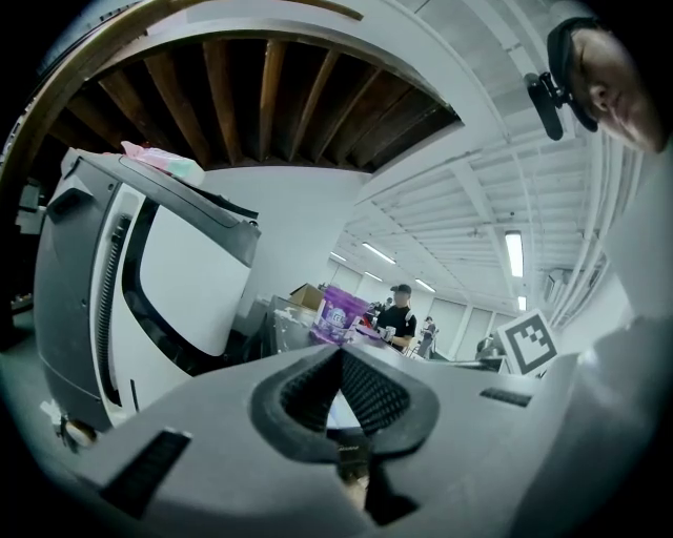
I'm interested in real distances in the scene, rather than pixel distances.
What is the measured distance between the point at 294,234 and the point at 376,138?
4.091ft

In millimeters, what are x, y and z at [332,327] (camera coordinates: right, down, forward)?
(-12, 189, 467)

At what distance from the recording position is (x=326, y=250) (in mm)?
1792

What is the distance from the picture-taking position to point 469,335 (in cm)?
374.1

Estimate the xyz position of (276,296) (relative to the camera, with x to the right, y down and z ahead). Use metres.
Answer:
(-0.279, 0.143, 0.696)

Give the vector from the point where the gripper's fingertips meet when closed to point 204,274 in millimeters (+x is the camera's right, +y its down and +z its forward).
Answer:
(-302, -34, 183)

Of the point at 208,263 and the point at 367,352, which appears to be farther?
the point at 208,263

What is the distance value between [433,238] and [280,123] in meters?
2.979

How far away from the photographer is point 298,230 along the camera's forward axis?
1603mm

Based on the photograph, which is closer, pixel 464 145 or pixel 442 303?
pixel 464 145

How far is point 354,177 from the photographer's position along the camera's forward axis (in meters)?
1.809

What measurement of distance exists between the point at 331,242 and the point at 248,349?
138.3cm

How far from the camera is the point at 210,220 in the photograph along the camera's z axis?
0.296 metres

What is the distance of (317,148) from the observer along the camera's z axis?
1294 mm

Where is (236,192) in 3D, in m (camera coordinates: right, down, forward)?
(-0.953, -0.695, 1.278)

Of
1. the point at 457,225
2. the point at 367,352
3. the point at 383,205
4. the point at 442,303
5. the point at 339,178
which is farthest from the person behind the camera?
the point at 442,303

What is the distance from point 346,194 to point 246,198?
110.3 cm

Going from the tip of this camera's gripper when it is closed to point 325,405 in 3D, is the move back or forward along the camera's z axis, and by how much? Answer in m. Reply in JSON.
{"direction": "back", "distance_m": 0.025}

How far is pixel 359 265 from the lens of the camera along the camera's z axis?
5357 mm

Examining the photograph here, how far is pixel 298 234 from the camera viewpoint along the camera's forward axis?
1610 millimetres

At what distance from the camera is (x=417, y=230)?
9.241 feet

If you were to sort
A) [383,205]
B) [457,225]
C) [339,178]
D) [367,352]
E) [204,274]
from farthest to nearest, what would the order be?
[383,205]
[457,225]
[339,178]
[204,274]
[367,352]

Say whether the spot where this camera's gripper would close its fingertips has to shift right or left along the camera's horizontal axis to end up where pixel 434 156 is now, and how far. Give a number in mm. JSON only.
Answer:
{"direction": "right", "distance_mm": 848}

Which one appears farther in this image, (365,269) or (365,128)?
(365,269)

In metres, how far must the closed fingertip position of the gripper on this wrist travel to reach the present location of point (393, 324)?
1.712

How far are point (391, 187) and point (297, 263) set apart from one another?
1440 mm

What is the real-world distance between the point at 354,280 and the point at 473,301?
4.018 m
